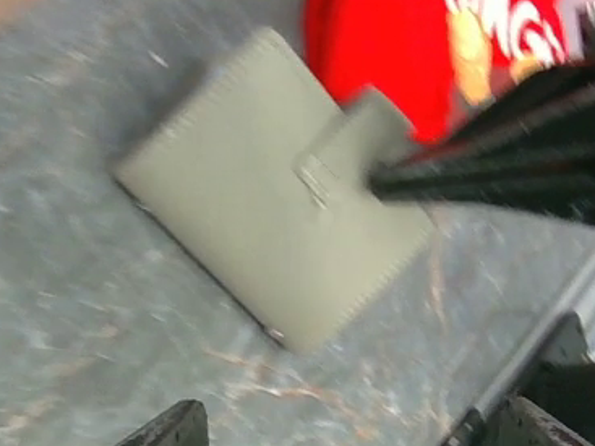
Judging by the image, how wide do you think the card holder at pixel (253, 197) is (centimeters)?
10.2 cm.

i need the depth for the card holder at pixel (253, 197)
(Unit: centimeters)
25.3 cm.

